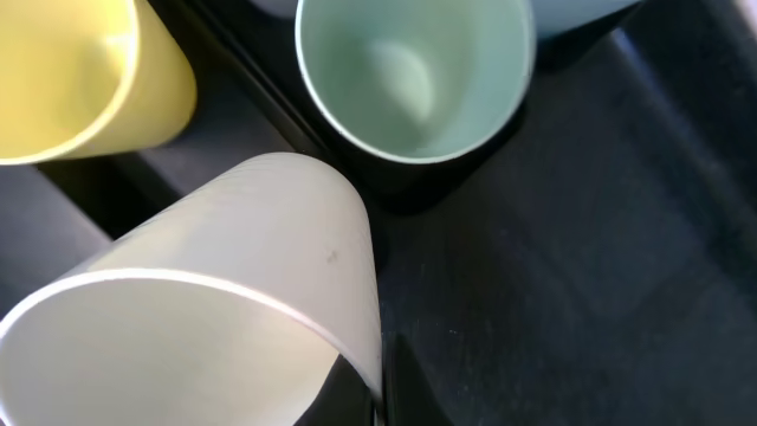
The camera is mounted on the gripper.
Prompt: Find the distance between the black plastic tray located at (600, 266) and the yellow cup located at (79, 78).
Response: 297 mm

